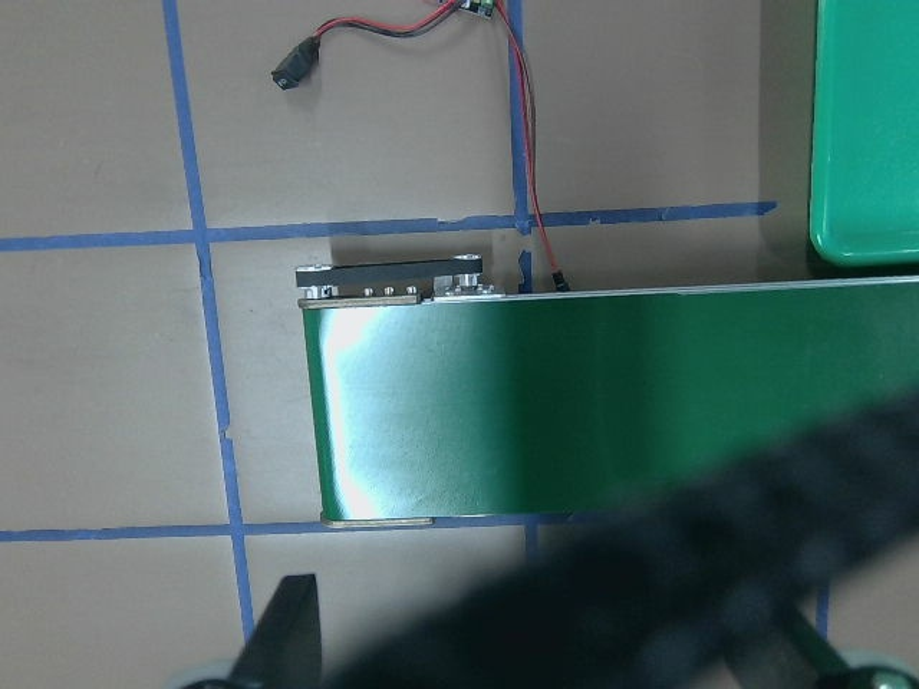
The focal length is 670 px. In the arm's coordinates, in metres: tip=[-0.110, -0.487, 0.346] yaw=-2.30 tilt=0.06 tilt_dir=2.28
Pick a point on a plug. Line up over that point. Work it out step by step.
Plug: pixel (295, 68)
Going straight down, the gripper lands at: (488, 361)
Offset right in the image ≈ -0.127 m
Offset up in the image ≈ 0.198 m
Image right, in the arm's axes = (cos(yaw), sin(yaw)) = (cos(-2.30), sin(-2.30)) = (-0.666, -0.746)
Image up, in the arm's axes = (-sin(yaw), cos(yaw)) = (0.746, -0.666)
Move = offset right × image right + offset up × image up = -0.127 × (-0.666, -0.746) + 0.198 × (0.746, -0.666) = (0.232, -0.037) m
Goal = tip + move = (-0.110, -0.487) + (0.232, -0.037) = (0.122, -0.524) m
Length of the move = √(0.232² + (-0.037)²) = 0.235 m
Already lined up (within 0.02 m)? 0.235 ≥ 0.02, so no
